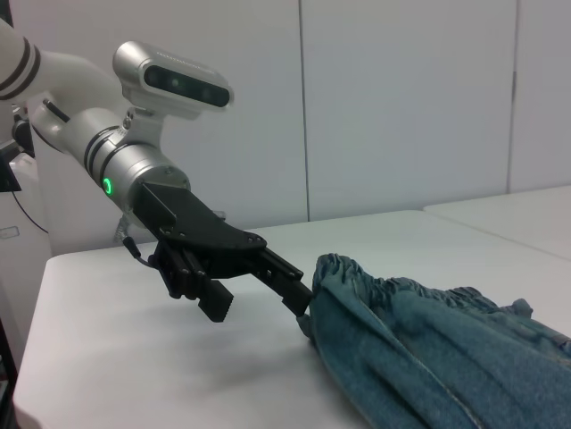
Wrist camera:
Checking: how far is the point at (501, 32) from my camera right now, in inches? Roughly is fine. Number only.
37
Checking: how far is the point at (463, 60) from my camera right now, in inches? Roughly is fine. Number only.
36
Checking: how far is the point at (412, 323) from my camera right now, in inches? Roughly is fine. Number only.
16
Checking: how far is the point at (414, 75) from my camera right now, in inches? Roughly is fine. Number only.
35
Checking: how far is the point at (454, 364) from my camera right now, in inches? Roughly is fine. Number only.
14
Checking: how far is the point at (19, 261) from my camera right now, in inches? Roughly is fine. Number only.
59
